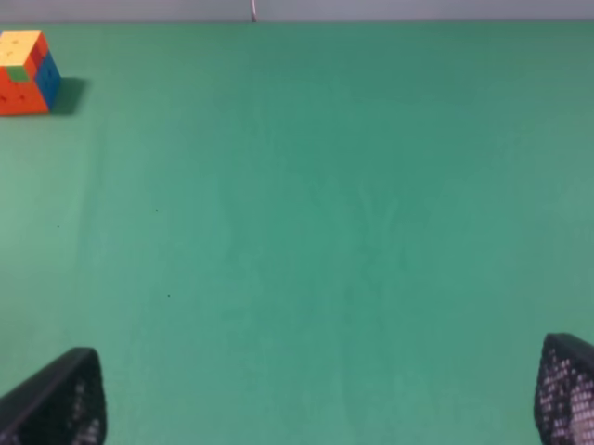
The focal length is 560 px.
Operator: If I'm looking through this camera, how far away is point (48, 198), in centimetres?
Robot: 48.8
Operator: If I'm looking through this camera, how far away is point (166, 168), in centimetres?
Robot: 51.4
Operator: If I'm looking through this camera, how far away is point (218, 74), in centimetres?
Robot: 60.6
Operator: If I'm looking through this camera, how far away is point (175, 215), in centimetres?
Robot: 47.6
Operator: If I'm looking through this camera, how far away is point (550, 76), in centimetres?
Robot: 60.2
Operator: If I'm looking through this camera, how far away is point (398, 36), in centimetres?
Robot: 65.3
